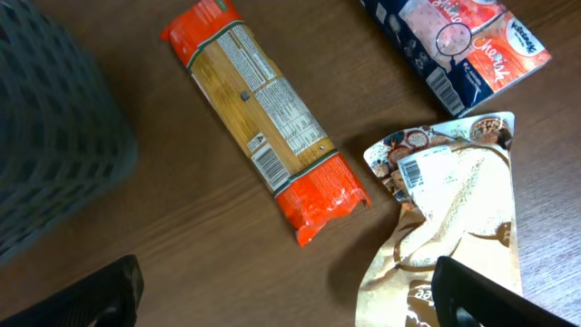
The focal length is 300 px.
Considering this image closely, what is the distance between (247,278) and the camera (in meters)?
0.337

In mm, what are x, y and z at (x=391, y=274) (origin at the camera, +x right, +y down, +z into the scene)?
(99, 107, 280)

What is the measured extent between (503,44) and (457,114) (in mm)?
67

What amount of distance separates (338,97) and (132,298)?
28.6 centimetres

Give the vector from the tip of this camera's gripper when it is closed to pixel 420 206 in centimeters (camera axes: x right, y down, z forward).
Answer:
(12.4, 0.6, 18.0)

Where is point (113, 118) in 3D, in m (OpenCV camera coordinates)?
(-0.205, -0.052, 0.345)

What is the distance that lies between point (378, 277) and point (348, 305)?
0.189ft

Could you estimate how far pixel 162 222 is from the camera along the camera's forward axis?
363 millimetres

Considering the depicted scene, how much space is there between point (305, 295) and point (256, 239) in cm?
8.2

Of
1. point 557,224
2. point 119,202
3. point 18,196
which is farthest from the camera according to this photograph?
point 119,202

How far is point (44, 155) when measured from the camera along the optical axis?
238 mm

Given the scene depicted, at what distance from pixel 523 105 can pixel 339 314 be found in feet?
0.939

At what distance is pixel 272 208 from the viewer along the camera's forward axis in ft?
1.104

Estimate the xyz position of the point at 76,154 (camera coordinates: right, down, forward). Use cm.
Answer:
(-19.5, -0.8, 26.9)

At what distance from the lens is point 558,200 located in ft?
0.927

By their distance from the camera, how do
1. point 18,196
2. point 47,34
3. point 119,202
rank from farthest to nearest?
point 119,202
point 47,34
point 18,196

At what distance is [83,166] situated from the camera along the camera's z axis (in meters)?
0.281

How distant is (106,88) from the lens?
37.8 cm

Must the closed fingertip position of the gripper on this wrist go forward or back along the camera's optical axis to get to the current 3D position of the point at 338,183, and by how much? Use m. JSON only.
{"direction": "forward", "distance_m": 0.198}

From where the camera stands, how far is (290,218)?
1.011 feet

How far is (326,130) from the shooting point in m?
0.330

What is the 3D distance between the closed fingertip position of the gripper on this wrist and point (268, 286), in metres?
0.260

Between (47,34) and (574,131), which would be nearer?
(574,131)

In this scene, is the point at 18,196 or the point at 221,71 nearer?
the point at 18,196

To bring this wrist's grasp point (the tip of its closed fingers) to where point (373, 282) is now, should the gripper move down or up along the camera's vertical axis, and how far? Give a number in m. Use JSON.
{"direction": "down", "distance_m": 0.079}

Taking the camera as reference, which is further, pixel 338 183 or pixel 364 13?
pixel 364 13

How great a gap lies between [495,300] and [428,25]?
0.257 meters
